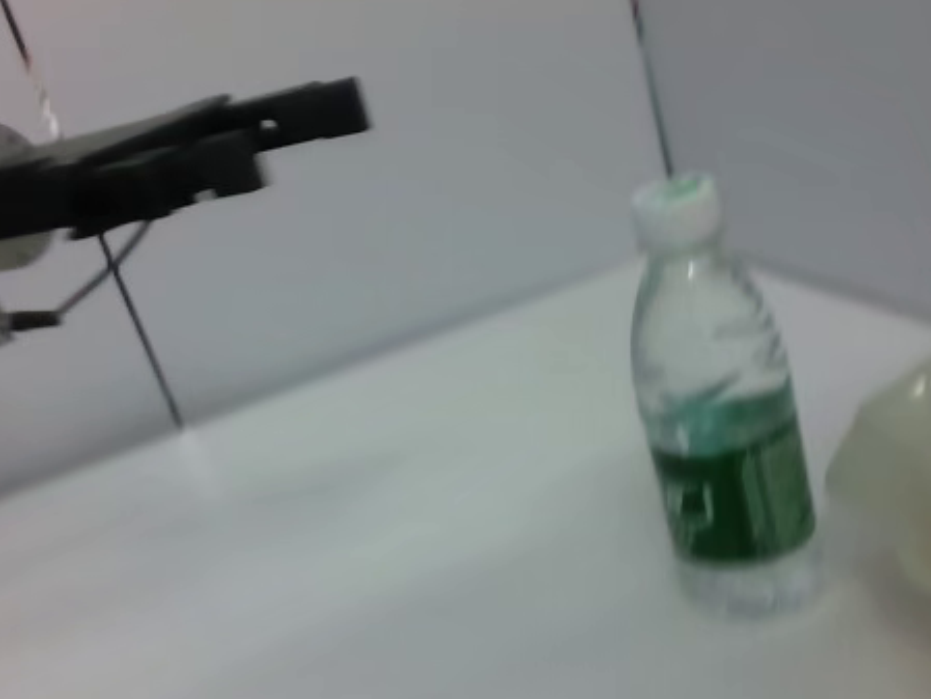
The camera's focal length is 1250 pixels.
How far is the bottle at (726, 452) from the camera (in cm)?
49.4
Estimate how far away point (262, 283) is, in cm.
87.0
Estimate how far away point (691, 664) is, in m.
0.49
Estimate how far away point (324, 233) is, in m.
0.87
